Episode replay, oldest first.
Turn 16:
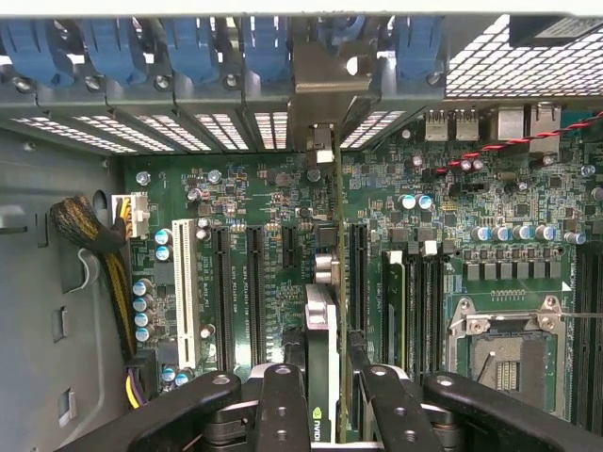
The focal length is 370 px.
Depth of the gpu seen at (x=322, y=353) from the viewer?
0.133 metres.
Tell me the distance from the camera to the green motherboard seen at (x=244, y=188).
0.220 metres.
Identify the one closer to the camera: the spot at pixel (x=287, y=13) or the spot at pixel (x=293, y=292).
The spot at pixel (x=287, y=13).
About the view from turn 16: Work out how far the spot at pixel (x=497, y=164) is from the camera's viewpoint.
0.225 metres.
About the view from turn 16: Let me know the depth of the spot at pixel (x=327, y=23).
0.100 metres.
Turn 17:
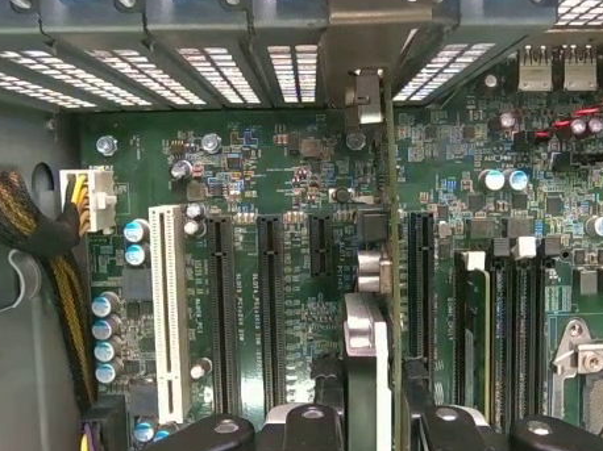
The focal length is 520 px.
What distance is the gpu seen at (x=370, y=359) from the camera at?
0.135 metres.
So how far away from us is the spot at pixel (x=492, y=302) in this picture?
0.211 metres.
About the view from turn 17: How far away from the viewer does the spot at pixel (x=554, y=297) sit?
0.214 metres.
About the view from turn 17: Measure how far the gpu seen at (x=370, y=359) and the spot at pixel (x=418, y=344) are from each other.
0.086 metres.
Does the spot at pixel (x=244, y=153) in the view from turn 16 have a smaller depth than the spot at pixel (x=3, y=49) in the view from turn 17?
No.
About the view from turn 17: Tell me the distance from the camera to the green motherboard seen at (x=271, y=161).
0.212 metres.
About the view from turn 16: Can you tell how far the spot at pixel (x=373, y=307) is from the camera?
0.228 metres.
